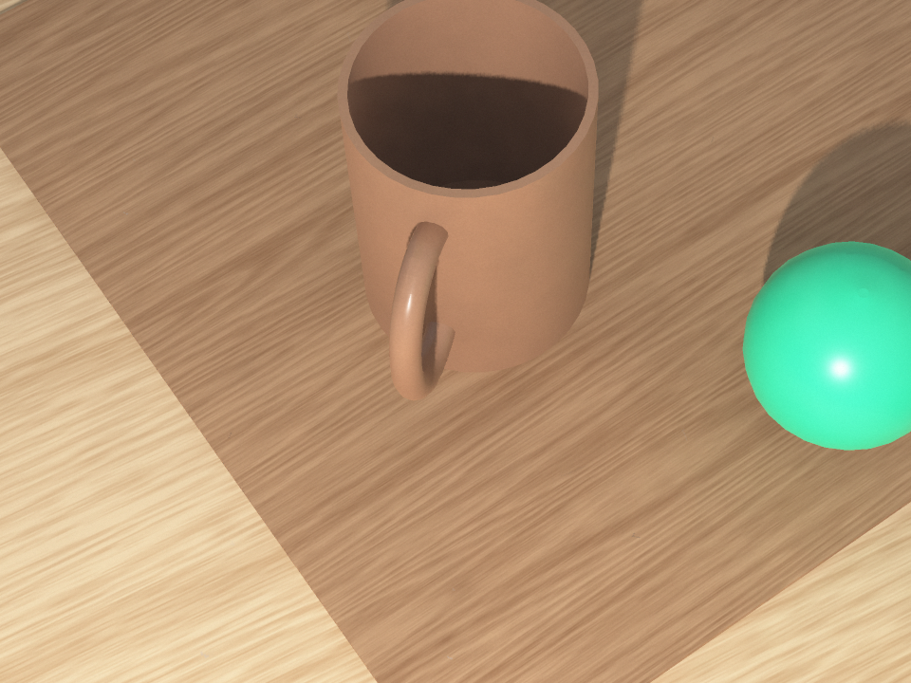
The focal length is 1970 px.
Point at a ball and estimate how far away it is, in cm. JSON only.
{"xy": [834, 345], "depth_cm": 59.9}
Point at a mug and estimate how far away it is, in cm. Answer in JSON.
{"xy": [470, 131], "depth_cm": 67.5}
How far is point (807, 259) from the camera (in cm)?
61.9
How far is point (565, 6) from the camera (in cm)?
74.3
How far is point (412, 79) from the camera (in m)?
0.64
